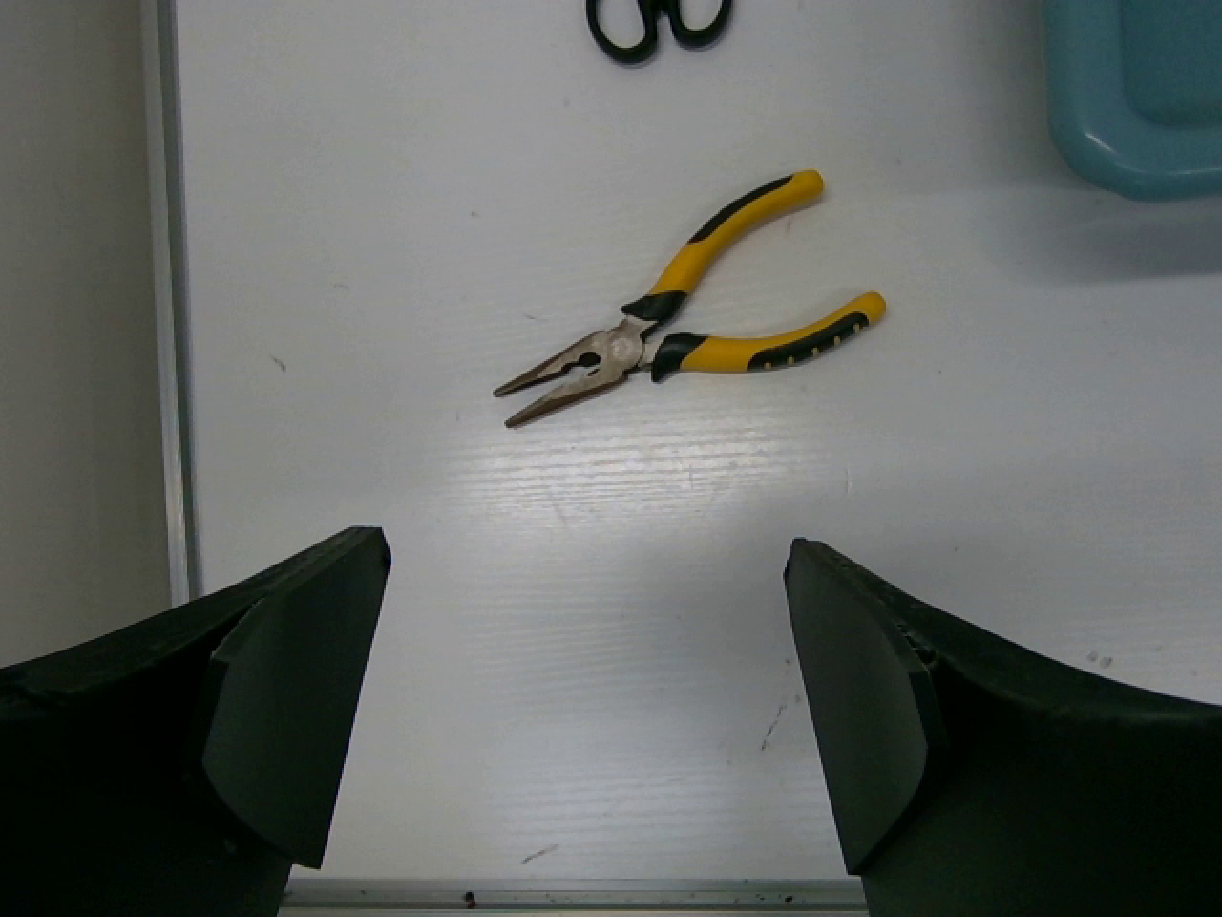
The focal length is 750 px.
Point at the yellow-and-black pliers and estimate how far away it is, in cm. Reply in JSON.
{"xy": [617, 352], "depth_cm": 31.5}
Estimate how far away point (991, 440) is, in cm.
29.5
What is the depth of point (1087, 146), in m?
0.211
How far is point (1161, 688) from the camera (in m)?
0.280
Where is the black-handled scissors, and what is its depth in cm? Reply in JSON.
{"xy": [694, 39], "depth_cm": 32.0}
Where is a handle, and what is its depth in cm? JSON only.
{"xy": [680, 352], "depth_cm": 30.7}
